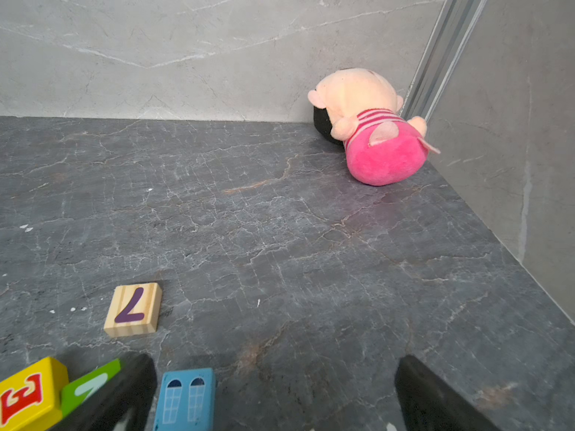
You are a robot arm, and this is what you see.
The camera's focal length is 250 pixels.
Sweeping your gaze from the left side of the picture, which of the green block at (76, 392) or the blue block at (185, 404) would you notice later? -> The blue block.
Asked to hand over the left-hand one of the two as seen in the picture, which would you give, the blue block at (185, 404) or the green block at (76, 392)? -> The green block.
